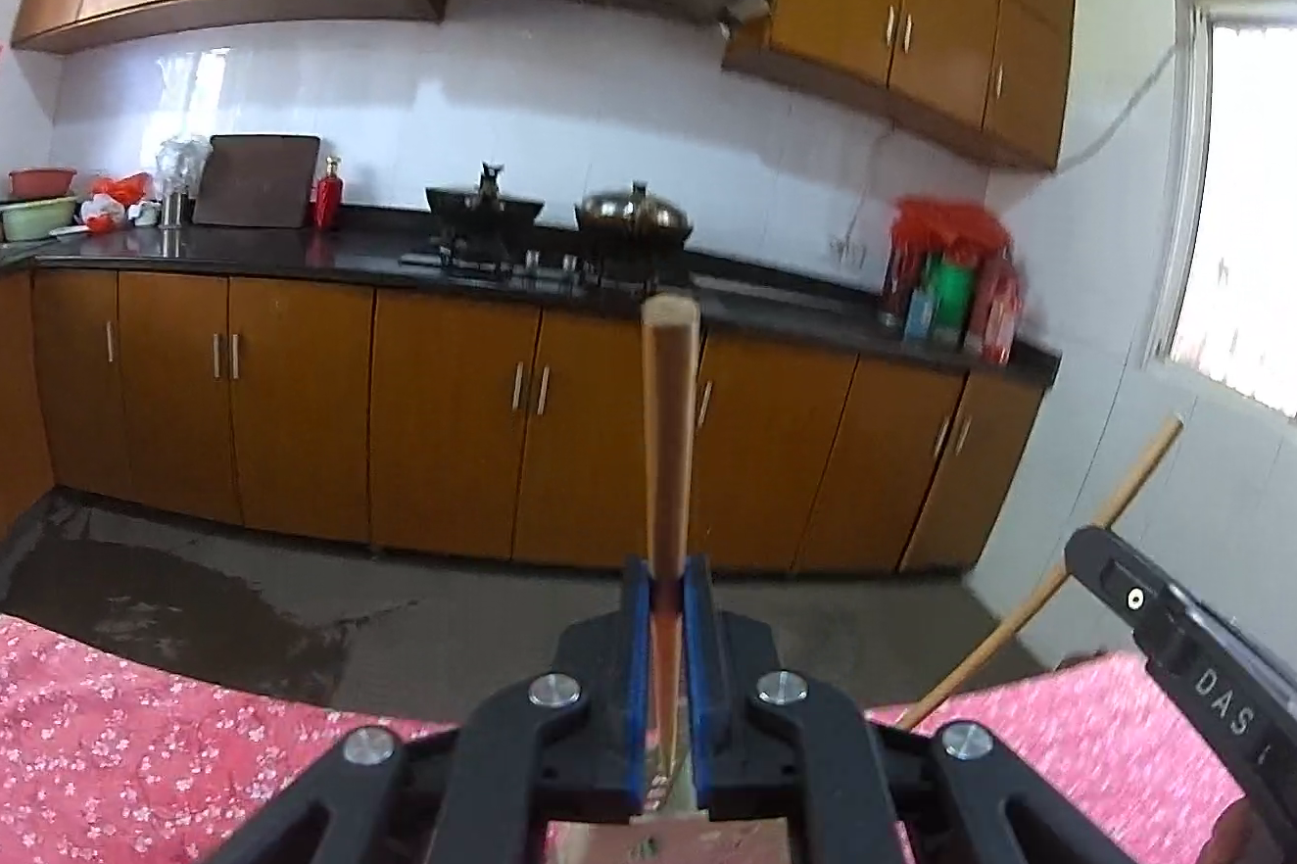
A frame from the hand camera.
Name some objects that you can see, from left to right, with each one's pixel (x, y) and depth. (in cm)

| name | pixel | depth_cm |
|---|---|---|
| dark cutting board | [248, 180] | 140.9 |
| red bottle | [327, 202] | 149.2 |
| black wok | [462, 212] | 131.8 |
| gas stove | [496, 261] | 140.4 |
| silver pot | [637, 213] | 142.2 |
| red plastic bag | [927, 224] | 180.3 |
| red bottle | [998, 306] | 166.0 |

